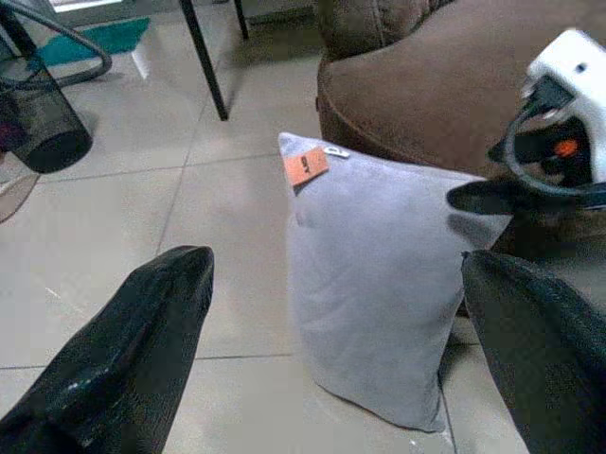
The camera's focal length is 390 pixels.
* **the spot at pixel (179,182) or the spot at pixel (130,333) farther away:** spot at pixel (179,182)
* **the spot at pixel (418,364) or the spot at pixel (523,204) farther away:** spot at pixel (418,364)
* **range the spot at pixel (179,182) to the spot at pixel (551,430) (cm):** 98
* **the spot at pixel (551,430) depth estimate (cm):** 7
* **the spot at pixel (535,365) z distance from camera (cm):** 7
